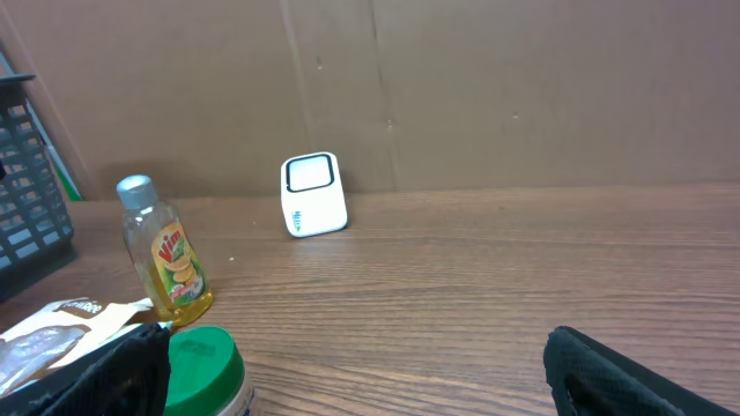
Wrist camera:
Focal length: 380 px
How much distance separates the camera from the green-lidded jar at pixel (199,369)? Give it in cm. approximately 23.7 cm
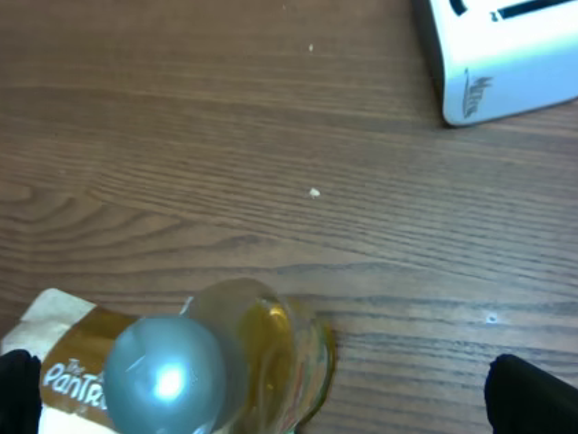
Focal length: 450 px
How much distance separates the camera from the silver cap at pixel (168,378)? Give it in cm. approximately 9.5 cm
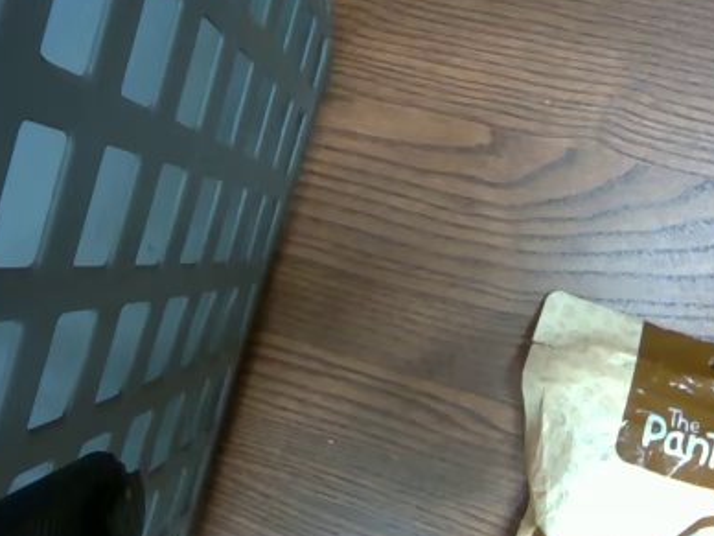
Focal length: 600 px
How much distance separates the camera from the grey basket at pixel (30,185)? Give it in cm. approximately 11.7 cm
